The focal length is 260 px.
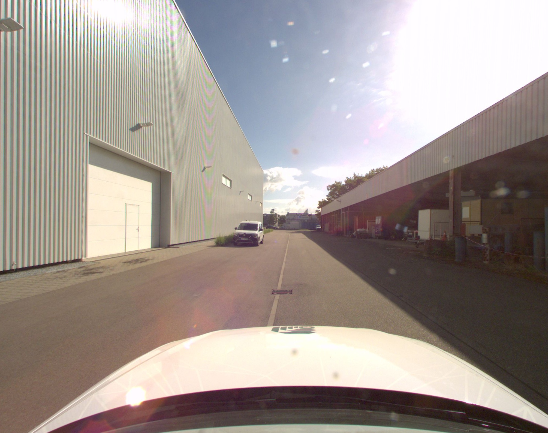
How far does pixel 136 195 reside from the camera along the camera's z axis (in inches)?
541

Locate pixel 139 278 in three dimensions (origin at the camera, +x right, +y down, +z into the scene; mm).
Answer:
(-3586, 1662, 7293)

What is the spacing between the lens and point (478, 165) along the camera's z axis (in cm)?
1618

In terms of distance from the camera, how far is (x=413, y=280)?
22.2ft

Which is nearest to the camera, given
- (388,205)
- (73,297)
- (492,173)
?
(73,297)

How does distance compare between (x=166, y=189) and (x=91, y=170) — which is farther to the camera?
(x=166, y=189)

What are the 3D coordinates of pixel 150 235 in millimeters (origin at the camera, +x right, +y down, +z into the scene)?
(-6786, 1048, 15117)

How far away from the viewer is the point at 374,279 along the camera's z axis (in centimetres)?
699

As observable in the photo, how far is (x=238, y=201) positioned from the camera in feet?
118

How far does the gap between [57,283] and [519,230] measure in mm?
15081

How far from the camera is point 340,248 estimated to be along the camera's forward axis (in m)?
16.6

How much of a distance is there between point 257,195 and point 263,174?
1201cm

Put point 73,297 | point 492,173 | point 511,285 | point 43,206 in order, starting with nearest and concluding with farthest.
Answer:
point 73,297, point 511,285, point 43,206, point 492,173

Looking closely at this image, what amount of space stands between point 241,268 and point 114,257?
18.9 ft

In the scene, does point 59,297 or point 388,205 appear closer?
point 59,297

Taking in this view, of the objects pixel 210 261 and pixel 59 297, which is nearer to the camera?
pixel 59 297

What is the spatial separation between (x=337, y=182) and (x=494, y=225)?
6512 centimetres

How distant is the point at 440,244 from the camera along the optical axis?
1102 centimetres

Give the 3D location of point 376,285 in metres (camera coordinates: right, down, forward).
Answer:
(2.54, 1.68, 6.32)

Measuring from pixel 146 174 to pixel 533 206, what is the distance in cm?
1947

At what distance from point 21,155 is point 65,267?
10.7 feet

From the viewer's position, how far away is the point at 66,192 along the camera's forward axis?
8850mm

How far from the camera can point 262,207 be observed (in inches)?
2554
